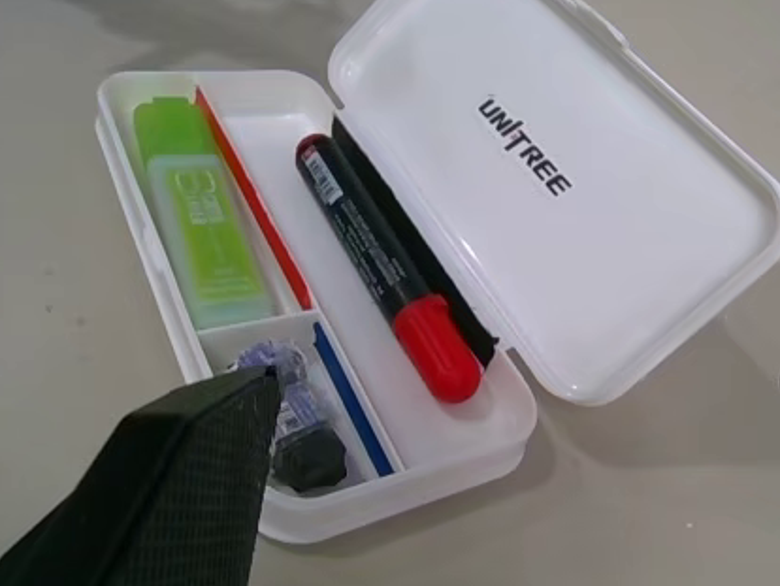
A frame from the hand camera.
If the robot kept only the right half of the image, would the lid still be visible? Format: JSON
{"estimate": "yes"}
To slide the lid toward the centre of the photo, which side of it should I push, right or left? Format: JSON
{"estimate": "right"}
